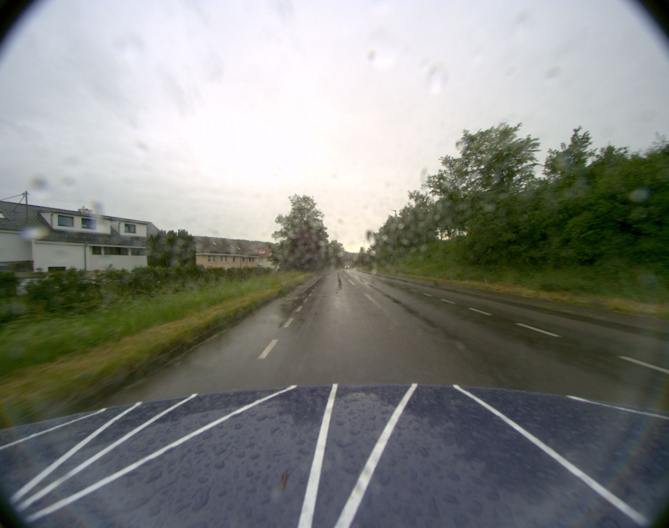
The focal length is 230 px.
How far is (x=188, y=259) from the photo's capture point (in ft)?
87.0

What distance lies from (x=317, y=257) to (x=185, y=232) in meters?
17.1

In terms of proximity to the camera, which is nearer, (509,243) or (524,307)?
(524,307)

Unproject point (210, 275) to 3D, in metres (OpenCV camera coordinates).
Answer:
(-8.16, 0.62, 15.35)

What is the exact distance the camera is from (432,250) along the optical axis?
30.3m

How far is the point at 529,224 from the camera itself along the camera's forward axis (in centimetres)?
1111

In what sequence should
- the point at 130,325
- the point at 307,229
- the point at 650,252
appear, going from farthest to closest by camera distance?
the point at 307,229
the point at 650,252
the point at 130,325

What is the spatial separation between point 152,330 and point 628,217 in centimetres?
1431

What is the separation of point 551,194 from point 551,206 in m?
1.13

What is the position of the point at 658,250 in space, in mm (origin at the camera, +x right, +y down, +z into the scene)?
(9277, -472, 6757)

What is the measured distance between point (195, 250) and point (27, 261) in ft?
44.1

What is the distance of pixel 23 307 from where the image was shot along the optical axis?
6096 millimetres

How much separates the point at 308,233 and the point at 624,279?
114 ft

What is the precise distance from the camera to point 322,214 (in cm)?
4495

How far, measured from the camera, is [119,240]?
2720cm

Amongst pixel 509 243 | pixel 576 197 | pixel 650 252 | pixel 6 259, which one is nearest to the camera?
pixel 650 252

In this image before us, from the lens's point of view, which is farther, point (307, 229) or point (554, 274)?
point (307, 229)

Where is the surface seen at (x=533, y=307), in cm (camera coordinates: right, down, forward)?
(609, 126, 725)

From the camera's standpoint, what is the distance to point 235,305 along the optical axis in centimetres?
823

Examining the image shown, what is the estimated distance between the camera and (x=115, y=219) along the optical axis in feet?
102

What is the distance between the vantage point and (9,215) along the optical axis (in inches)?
870

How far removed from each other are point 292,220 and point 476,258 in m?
38.0

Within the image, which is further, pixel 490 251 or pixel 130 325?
pixel 490 251
